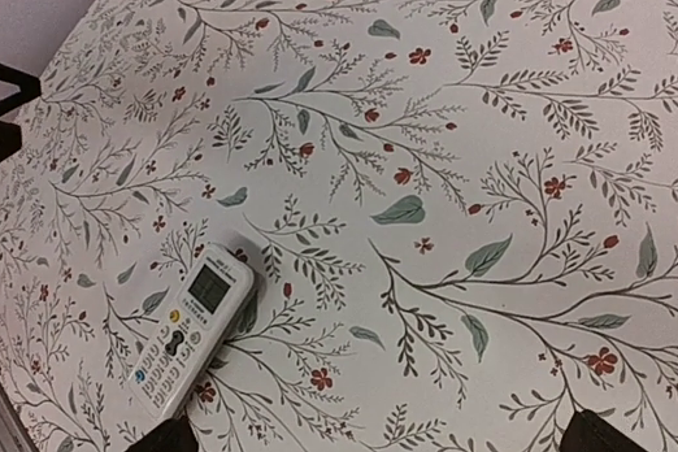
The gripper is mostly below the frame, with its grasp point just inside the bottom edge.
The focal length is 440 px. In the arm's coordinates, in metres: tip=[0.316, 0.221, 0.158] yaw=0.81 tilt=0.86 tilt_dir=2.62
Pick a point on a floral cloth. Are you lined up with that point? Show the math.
Floral cloth: pixel (483, 139)
Where the gripper would land if it went straight down: (449, 415)
Gap right in the image ≈ 0.036 m
Gap up in the image ≈ 0.167 m
Image right, in the arm's axes = (cos(yaw), sin(yaw)) = (cos(0.81), sin(0.81)) = (0.689, 0.724)
Image up, in the arm's axes = (-sin(yaw), cos(yaw)) = (-0.724, 0.689)
Move = gap right · image right + gap up · image up = 0.036 · (0.689, 0.724) + 0.167 · (-0.724, 0.689) = (-0.096, 0.141) m
New position = tip + move = (0.316, 0.221) + (-0.096, 0.141) = (0.220, 0.362) m
Distance to move = √((-0.096)² + 0.141²) = 0.171 m
Lined up (within 0.02 m)? 0.171 ≥ 0.02, so no
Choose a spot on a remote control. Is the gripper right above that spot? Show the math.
Remote control: pixel (195, 321)
Where the gripper would land if it went straight down: (449, 415)
Gap right in the image ≈ -0.157 m
Gap up in the image ≈ 0.058 m
Image right, in the arm's axes = (cos(yaw), sin(yaw)) = (cos(0.81), sin(0.81)) = (0.689, 0.724)
Image up, in the arm's axes = (-sin(yaw), cos(yaw)) = (-0.724, 0.689)
Move = gap right · image right + gap up · image up = -0.157 · (0.689, 0.724) + 0.058 · (-0.724, 0.689) = (-0.150, -0.074) m
New position = tip + move = (0.316, 0.221) + (-0.150, -0.074) = (0.166, 0.147) m
Distance to move = √((-0.150)² + (-0.074)²) = 0.167 m
Lined up (within 0.02 m)? 0.167 ≥ 0.02, so no
